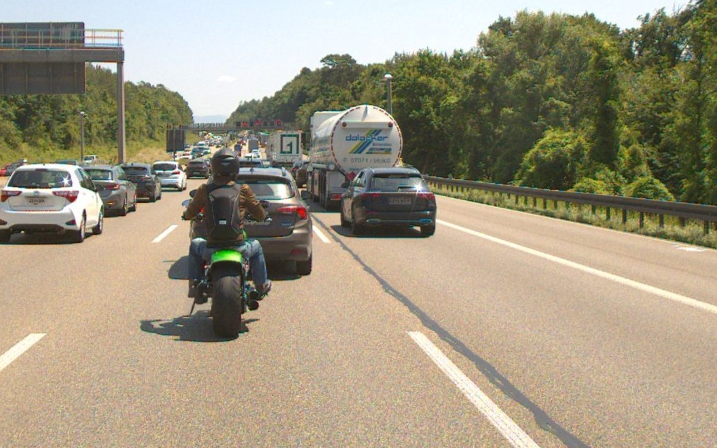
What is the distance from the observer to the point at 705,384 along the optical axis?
8.14 meters

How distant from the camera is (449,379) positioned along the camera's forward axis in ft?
26.7

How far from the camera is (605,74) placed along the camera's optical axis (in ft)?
216

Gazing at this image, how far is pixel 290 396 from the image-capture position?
24.1ft

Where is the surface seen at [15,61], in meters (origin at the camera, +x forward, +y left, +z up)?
(61.60, 19.66, 8.89)

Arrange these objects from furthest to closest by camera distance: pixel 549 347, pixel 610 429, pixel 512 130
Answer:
pixel 512 130, pixel 549 347, pixel 610 429

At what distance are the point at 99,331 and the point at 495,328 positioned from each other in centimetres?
377

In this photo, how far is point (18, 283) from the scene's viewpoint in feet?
46.5

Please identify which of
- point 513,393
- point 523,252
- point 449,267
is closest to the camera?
point 513,393

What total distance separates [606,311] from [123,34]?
5432 cm

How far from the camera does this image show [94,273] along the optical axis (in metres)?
15.6

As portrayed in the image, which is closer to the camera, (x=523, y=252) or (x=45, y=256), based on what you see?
(x=45, y=256)

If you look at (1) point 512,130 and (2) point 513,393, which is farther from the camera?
(1) point 512,130

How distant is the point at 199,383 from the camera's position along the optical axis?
8002 millimetres

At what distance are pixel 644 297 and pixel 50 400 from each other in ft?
27.7

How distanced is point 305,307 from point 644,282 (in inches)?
213

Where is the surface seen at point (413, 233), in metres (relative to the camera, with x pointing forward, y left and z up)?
(25.35, -1.26, -0.20)

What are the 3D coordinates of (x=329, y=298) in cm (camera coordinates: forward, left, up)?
(1290, 34, -83)

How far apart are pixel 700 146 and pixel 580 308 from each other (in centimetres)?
4098

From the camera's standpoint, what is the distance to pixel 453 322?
1110 cm

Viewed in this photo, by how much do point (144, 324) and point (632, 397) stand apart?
4945mm

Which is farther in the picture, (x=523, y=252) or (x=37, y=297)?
(x=523, y=252)

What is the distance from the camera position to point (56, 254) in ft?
60.7
